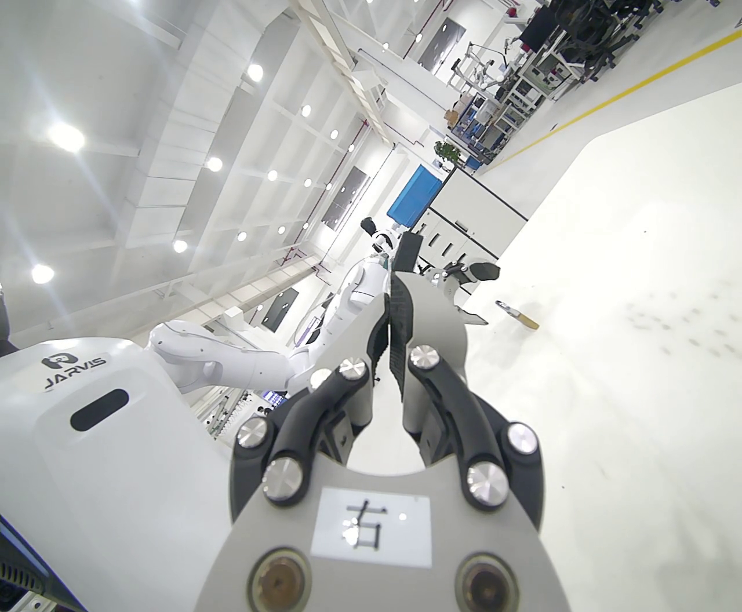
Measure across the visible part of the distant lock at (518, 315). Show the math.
True size ~ 6.7 cm
Edge pixels: (496, 301), (537, 328)
Size in the image = sqrt((537 - 496)**2 + (328 - 301)**2) = 49 px
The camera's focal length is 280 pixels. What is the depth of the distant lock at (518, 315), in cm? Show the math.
Depth = focal length * true size / size in the image = 280 * 6.7 / 49 = 38.3 cm
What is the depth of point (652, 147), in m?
0.379
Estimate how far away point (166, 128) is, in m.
2.639
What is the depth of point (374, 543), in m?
0.048
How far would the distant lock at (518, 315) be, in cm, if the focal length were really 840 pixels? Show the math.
Depth = focal length * true size / size in the image = 840 * 6.7 / 49 = 114.9 cm
